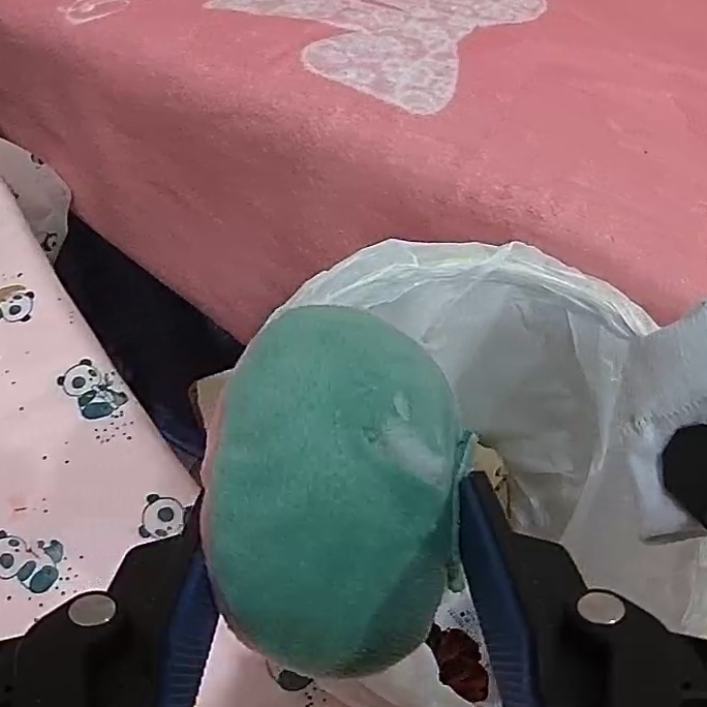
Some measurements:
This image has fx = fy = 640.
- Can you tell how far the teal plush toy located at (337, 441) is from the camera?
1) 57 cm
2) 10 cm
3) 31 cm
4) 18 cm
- 2
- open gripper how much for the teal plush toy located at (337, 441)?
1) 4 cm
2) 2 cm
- 1
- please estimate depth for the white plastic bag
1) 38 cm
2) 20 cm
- 1
